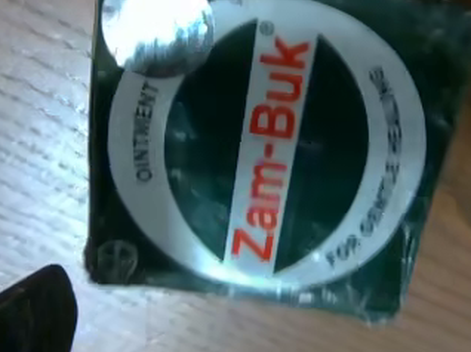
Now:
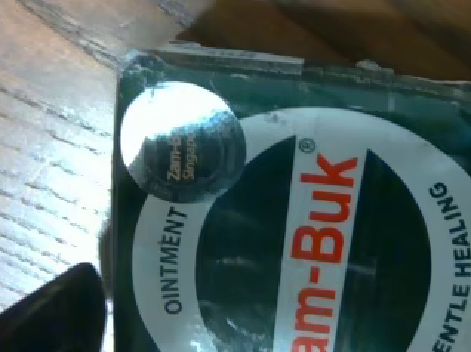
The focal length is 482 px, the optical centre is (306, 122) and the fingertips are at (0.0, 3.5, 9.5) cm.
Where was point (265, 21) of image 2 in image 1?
out of view
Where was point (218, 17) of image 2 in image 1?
out of view
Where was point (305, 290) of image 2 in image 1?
[260, 163]
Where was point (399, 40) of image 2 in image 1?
out of view
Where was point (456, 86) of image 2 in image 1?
out of view
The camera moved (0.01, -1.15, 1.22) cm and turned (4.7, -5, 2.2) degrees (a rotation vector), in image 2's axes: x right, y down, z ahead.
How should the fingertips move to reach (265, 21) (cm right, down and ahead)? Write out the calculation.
Match in image 1: out of view, so can't triangulate
Depth by eye ≈ 8.6 cm
Right of the camera = (x - centre x) × depth / focal length = (265 - 306) × 8.6 / 482 = -0.7 cm
Down from the camera = (y - centre y) × depth / focal length = (21 - 122) × 8.6 / 482 = -1.8 cm
Offset = (right, down, depth) - fingertips = (-0.7, -1.8, 8.6) - (0.0, 3.5, 9.5) = (-0.7, -5.3, -0.9) cm
Is that point where the fingertips would close? no
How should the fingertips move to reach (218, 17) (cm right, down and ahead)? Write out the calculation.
Match in image 1: out of view, so can't triangulate
Depth by eye ≈ 8.6 cm
Right of the camera = (x - centre x) × depth / focal length = (218 - 306) × 8.6 / 482 = -1.6 cm
Down from the camera = (y - centre y) × depth / focal length = (17 - 122) × 8.6 / 482 = -1.9 cm
Offset = (right, down, depth) - fingertips = (-1.6, -1.9, 8.6) - (0.0, 3.5, 9.5) = (-1.6, -5.4, -0.9) cm
Is that point where the fingertips would close? no
